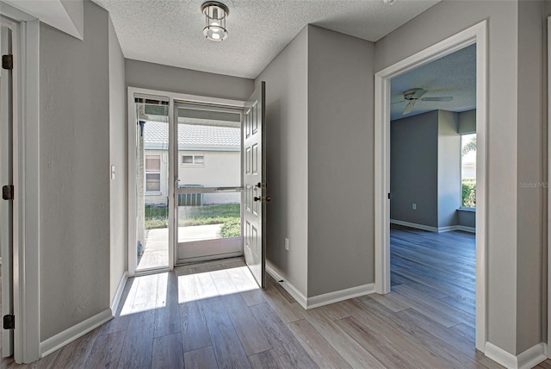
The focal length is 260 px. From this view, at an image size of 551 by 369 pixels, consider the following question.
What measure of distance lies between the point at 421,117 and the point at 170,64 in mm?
5225

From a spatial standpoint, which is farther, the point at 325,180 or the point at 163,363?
the point at 325,180

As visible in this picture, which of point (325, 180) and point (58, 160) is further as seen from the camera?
point (325, 180)

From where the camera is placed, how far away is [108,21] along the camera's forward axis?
2123mm

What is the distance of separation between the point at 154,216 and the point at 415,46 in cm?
317

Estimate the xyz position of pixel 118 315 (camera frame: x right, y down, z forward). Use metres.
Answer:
(-1.28, 1.07, 2.15)

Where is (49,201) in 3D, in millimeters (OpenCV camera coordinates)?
(-1488, 111, 1732)

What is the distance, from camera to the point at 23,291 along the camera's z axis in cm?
163

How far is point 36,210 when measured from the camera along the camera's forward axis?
5.43 ft

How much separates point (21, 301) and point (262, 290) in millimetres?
1782

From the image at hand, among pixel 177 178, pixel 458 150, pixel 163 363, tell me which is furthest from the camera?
pixel 458 150

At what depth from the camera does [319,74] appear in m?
2.31

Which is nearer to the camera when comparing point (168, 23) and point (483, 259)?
point (483, 259)

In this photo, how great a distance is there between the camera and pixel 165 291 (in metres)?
2.60

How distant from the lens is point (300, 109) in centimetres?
240

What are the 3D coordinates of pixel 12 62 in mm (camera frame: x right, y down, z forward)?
(-1603, -742, 1604)

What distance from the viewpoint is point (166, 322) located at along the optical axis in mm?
2061

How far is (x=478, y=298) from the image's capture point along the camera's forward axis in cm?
173

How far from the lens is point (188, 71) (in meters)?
3.23

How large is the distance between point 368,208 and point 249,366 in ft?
5.51

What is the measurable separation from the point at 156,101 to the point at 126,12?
3.62ft

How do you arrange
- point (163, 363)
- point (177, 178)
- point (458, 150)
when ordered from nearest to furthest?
point (163, 363), point (177, 178), point (458, 150)

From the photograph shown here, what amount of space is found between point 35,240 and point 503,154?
2936mm
